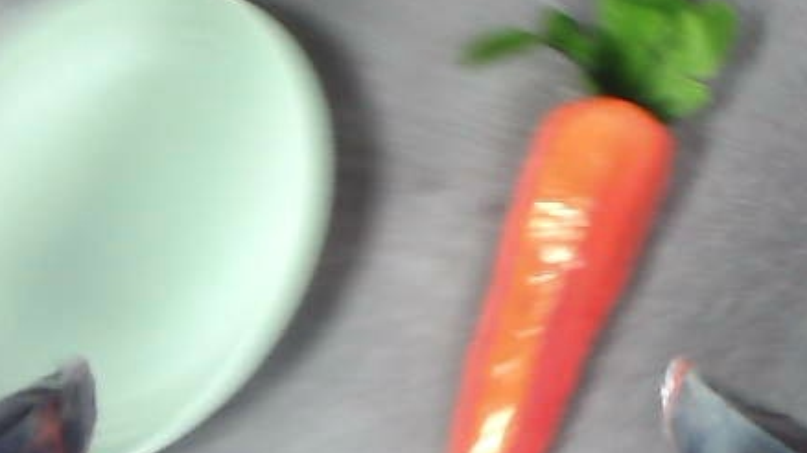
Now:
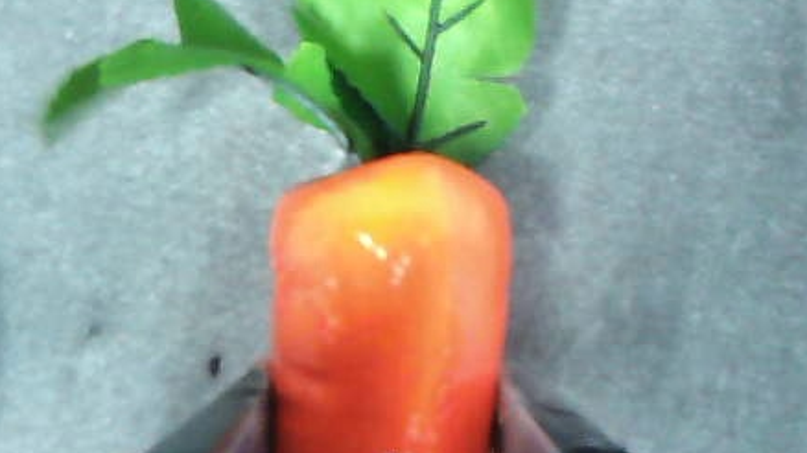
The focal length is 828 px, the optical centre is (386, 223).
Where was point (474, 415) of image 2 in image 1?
[620, 206]
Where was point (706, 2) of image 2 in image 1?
[802, 27]
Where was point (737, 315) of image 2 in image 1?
[795, 202]
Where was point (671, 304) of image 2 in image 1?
[755, 193]
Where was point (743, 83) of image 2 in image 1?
out of view
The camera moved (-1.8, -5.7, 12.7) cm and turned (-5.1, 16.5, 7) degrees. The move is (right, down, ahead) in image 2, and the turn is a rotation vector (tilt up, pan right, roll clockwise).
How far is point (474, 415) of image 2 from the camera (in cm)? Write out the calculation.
Match in image 1: (620, 206)
Lens distortion: small
Without the rotation = (620, 206) rotated by (5.1, -16.5, -7) degrees = (369, 120)
Shift in y = 120 - 415 = -295 px
Pixels from centre = 120 - 223 = -103 px
Depth = (focal length · move down - pixels from centre · move ahead) / shift = (828 · (-5.7) - (-103) · 12.7) / (-295) = (-4719.6 - (-1308.1)) / (-295) = -3411.5 / (-295) = 11.6 cm
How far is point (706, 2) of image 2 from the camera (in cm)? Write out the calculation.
Match in image 1: (802, 27)
Lens distortion: small
Without the rotation = (802, 27) rotated by (5.1, -16.5, -7) degrees = (513, -64)
Shift in x = 513 - 706 = -193 px
Pixels from centre = 513 - 386 = 127 px
Depth = (focal length · move right - pixels from centre · move ahead) / shift = (828 · (-1.8) - 127 · 12.7) / (-193) = (-1490.4 - 1612.9) / (-193) = -3103.3 / (-193) = 16.1 cm
